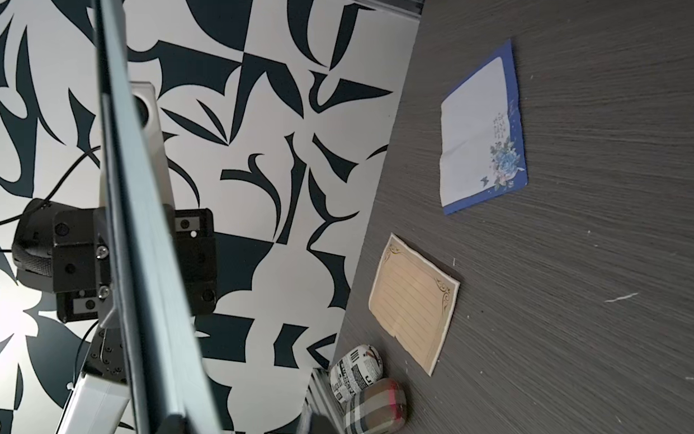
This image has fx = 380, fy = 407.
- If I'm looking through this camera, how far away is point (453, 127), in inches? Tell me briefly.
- The range from the camera to point (453, 127) is 22.1 inches.
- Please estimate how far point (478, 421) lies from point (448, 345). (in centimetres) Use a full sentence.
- The vector from point (478, 421) to point (448, 345) has a length of 8.3 centimetres.
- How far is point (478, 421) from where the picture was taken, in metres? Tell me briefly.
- From the lens, point (478, 421) is about 0.453 metres away.
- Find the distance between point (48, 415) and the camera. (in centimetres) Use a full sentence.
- Seen from the camera, point (48, 415) lies at a depth of 64.6 centimetres.
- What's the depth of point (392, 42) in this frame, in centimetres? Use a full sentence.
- From where the picture was taken, point (392, 42) is about 75.2 centimetres away.
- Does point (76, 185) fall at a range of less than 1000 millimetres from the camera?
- Yes.
